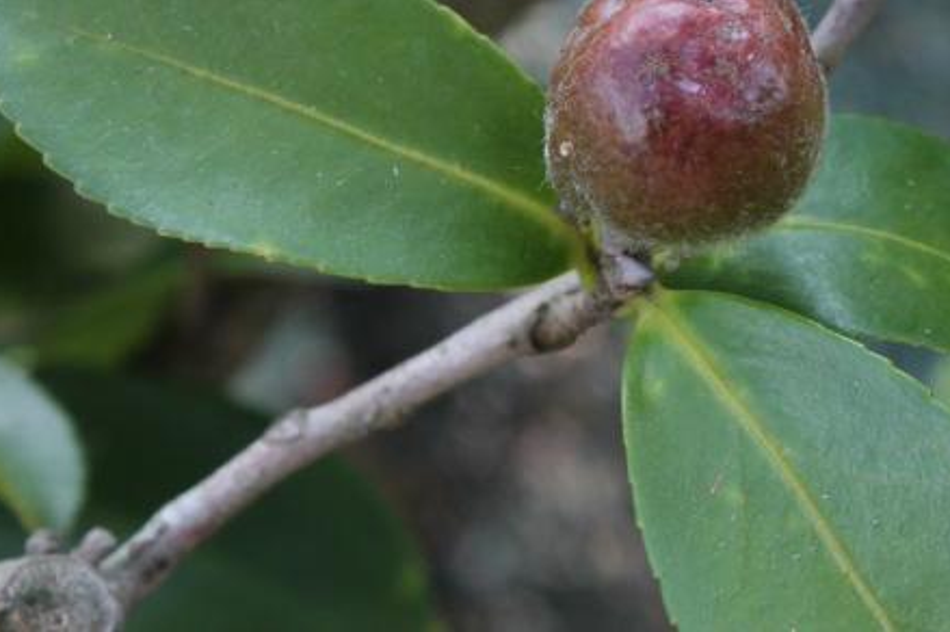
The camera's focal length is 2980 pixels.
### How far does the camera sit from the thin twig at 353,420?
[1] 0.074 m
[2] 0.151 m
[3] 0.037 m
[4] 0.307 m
[4] 0.307 m

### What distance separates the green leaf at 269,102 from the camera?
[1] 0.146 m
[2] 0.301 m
[2] 0.301 m

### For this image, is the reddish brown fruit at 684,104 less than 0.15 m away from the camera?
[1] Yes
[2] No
[2] No

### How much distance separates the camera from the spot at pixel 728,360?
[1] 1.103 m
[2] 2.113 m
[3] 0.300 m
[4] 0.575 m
[3] 0.300 m

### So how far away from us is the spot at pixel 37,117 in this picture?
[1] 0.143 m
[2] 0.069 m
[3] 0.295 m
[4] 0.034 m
[3] 0.295 m

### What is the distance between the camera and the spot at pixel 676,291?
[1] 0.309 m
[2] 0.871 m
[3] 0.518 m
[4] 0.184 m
[1] 0.309 m

